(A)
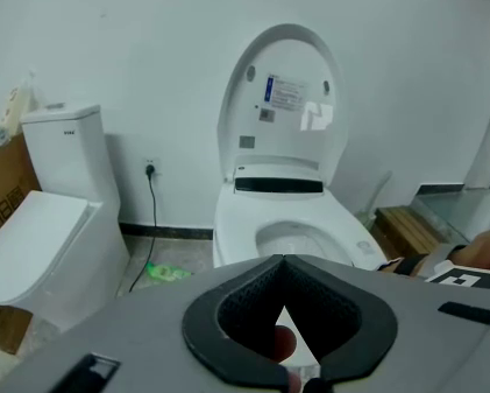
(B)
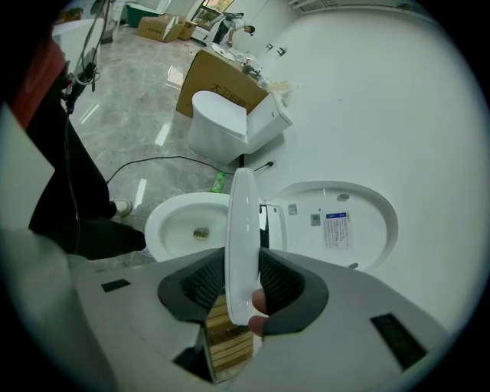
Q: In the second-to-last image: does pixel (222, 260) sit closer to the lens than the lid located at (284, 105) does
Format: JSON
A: {"answer": true}
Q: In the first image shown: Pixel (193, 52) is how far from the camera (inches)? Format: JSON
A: {"answer_in": 19}
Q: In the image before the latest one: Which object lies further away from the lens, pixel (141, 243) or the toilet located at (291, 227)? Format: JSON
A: {"answer": "pixel (141, 243)"}
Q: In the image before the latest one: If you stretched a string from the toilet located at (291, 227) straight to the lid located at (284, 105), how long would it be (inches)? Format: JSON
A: {"answer_in": 16}
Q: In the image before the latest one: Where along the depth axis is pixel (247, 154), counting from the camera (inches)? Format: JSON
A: {"answer_in": 23}
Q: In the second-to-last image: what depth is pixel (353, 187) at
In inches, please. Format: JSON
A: {"answer_in": 34}
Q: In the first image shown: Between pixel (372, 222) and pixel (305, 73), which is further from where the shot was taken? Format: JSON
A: {"answer": "pixel (372, 222)"}
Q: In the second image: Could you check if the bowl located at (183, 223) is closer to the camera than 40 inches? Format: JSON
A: {"answer": true}
